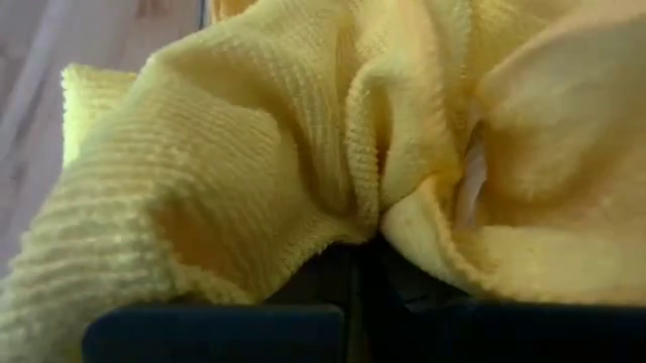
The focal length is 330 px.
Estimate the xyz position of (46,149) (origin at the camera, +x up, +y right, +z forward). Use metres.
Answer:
(0.017, -0.129, 0.150)

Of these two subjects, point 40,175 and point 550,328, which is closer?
point 550,328

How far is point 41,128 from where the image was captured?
0.152 meters

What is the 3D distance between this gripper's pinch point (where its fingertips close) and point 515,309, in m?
0.076

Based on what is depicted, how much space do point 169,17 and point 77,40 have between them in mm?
46

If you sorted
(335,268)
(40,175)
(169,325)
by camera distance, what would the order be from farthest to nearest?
(40,175) > (335,268) > (169,325)

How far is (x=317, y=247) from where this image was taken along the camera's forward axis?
0.268 feet

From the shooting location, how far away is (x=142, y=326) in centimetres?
3.4

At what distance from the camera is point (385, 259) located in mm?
77

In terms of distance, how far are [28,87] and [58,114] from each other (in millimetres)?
20

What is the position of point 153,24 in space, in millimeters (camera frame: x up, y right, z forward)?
(85, -91, 171)

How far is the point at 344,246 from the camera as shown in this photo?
0.084m

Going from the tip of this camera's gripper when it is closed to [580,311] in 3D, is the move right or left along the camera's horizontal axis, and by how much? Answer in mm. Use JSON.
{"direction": "right", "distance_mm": 18}

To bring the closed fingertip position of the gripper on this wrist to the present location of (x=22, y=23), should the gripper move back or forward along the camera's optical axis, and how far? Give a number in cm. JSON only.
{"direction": "forward", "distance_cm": 5.2}

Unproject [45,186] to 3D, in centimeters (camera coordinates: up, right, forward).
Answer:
(0.0, -12.7, 14.7)

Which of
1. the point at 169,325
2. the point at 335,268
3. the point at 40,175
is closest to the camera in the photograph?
the point at 169,325

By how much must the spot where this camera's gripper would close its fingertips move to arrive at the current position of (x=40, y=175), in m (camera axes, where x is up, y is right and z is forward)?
(0.023, -0.140, 0.038)

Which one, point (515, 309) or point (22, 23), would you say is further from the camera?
point (22, 23)

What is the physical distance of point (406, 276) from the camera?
6.8 centimetres

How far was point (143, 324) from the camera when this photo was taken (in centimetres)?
3.4

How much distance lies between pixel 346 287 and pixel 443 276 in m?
0.020

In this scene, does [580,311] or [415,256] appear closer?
[580,311]

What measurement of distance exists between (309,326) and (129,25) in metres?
0.195

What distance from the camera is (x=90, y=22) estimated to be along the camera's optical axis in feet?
0.548

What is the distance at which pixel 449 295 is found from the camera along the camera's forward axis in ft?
0.200

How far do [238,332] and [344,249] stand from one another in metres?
0.051
